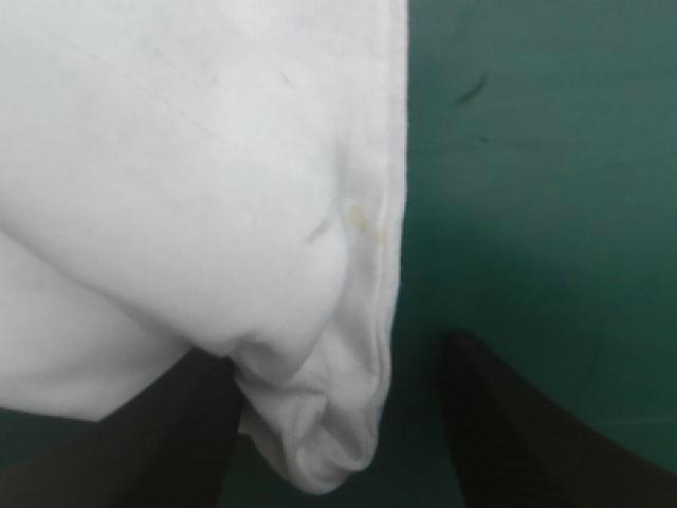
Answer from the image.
Operator: Depth reading at pixel column 111, row 298? No need to be exact.
Robot: 11 cm
Operator: how far is pixel column 111, row 298 from pixel column 388, row 174 in real life
No need to be exact.
Robot: 6 cm
Operator: Guess how far pixel column 51, row 232 is from the lens. No need to be exact.
Robot: 10 cm
Operator: What's nearer the camera in this picture, pixel column 372, row 39 or pixel column 160, row 451?
Robot: pixel column 160, row 451
Operator: the camera and pixel column 388, row 174 more than 5 cm apart?
Robot: yes
Operator: Find the real distance, not the image one, between pixel column 160, row 451 and pixel column 51, row 232. No need to be exact.
Robot: 5 cm
